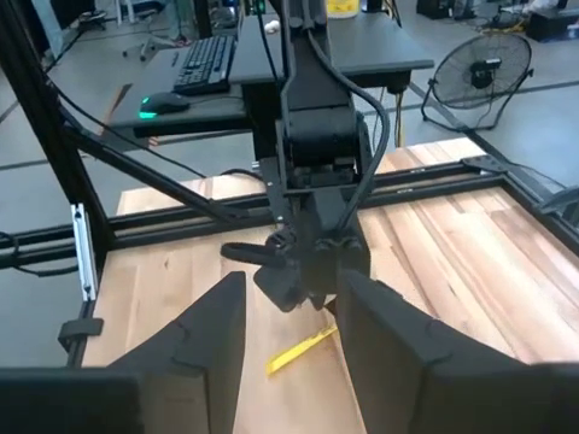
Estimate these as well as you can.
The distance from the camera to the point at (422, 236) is 0.657 m.
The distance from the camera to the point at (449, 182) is 0.745 m.
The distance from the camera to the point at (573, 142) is 2.491 m.
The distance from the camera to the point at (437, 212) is 0.704 m.
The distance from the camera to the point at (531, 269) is 0.593 m.
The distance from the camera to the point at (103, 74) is 3.832 m.
